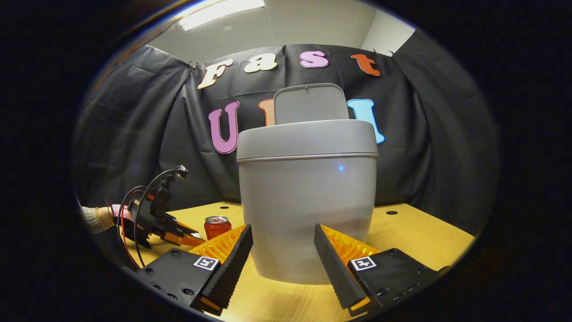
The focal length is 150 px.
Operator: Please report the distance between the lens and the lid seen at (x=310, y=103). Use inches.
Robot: 13 in.
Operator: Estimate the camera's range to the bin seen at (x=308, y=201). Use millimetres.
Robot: 155 mm.
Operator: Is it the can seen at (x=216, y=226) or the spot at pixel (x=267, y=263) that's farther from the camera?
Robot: The can seen at (x=216, y=226).
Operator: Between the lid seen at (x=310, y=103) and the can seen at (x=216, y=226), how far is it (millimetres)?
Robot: 387 mm.
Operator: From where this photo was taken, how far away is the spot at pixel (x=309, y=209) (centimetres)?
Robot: 16 cm.
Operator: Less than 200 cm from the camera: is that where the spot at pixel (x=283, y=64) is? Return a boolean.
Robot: True
